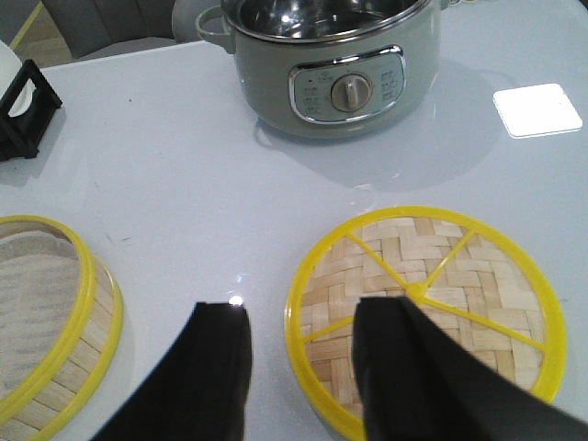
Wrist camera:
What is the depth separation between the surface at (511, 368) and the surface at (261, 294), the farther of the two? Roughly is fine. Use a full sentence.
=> Compared with the surface at (511, 368), the surface at (261, 294) is farther from the lens by 10 cm.
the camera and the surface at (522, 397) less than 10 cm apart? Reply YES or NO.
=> YES.
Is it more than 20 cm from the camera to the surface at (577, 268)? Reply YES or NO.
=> YES.
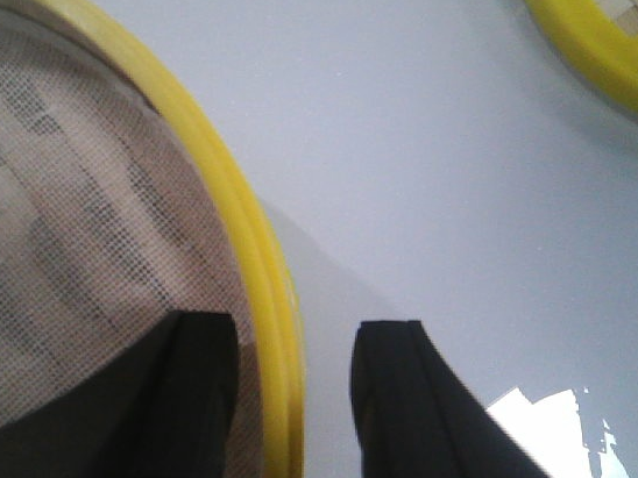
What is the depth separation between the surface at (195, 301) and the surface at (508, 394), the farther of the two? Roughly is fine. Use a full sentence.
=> Compared with the surface at (195, 301), the surface at (508, 394) is farther from the lens by 7 cm.
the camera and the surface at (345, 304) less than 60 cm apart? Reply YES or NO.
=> YES.
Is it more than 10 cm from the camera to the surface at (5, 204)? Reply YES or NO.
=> YES.
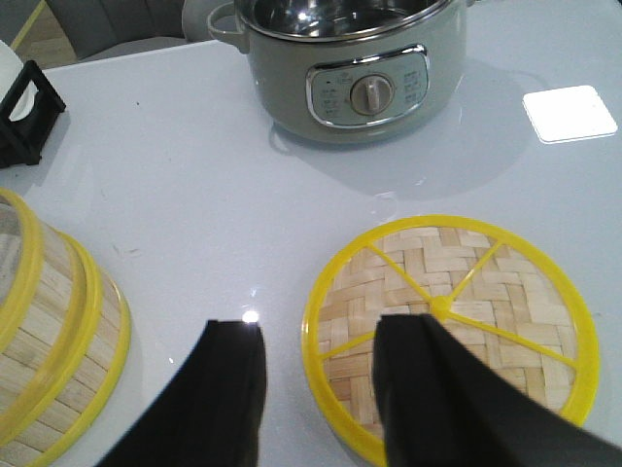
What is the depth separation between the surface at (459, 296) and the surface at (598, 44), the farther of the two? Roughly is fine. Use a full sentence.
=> Compared with the surface at (459, 296), the surface at (598, 44) is farther from the lens by 22 cm.
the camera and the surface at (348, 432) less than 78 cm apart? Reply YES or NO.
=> YES.
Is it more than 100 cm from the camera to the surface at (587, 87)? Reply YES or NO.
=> NO.
